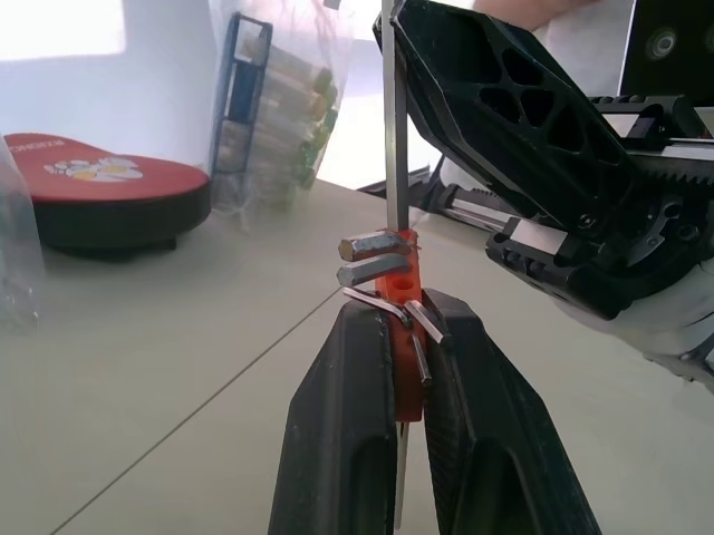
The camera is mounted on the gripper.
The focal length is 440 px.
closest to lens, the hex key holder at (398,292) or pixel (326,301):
the hex key holder at (398,292)
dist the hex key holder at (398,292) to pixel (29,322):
35.7 cm
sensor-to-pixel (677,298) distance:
12.0 cm
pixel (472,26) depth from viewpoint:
8.7 cm
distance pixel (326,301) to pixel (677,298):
33.2 cm
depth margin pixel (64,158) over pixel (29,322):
15.6 cm
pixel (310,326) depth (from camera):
38.8 cm
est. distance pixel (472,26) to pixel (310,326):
32.3 cm
